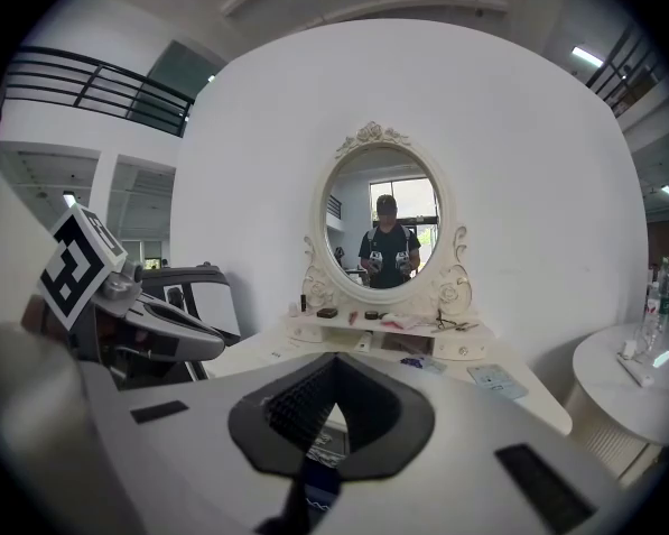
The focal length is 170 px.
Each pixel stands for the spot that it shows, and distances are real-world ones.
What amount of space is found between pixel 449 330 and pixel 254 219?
0.973 m

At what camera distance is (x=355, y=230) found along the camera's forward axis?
0.645 meters

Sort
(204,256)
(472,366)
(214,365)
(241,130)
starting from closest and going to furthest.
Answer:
(472,366)
(214,365)
(241,130)
(204,256)

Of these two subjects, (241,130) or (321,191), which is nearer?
(321,191)

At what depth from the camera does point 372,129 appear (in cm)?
55.5

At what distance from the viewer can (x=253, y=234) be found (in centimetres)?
84.4

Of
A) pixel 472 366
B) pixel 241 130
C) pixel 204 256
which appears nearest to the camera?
pixel 472 366

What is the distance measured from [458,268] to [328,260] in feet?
1.569

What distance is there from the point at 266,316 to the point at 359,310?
0.510 m

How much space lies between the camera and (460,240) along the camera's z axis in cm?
48.8

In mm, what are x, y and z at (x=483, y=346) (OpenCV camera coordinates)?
(439, 229, 372)

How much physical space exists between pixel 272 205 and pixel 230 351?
0.663 metres

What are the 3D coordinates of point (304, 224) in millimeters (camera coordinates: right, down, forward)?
(-131, -185, 717)

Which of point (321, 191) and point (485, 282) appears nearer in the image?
point (485, 282)

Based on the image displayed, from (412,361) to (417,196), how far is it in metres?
0.551

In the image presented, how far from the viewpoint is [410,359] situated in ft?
1.467

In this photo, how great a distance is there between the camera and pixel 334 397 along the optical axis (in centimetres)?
9.4

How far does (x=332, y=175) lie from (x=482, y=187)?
0.571 metres

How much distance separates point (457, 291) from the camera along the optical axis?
0.494 m

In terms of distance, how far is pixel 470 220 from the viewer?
47.4 centimetres

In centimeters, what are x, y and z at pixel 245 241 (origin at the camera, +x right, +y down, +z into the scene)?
(-48.9, -14.4, 87.3)

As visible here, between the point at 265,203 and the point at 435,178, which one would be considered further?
the point at 265,203

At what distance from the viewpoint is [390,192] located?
1.925ft
